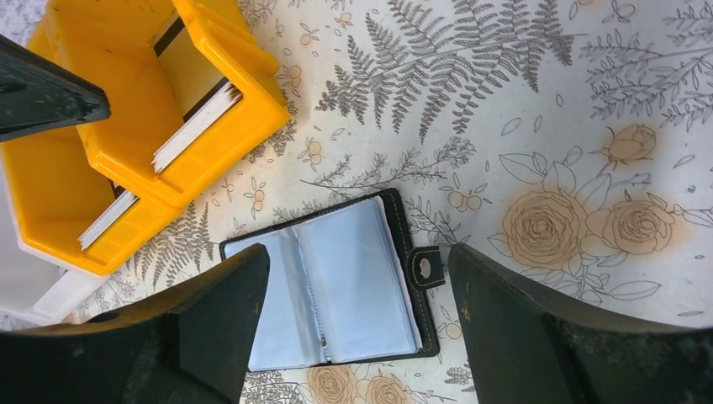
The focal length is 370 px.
<question>The card holder at pixel 422,279 stays where it is. Does the yellow bin at pixel 92,35 need to be moved left or right to reach it?
[a] left [b] right</question>
<answer>b</answer>
<question>Which way does the card holder at pixel 422,279 have to go in the picture to reach the yellow bin at pixel 92,35? Up or down?
[a] up [b] down</question>
<answer>a</answer>
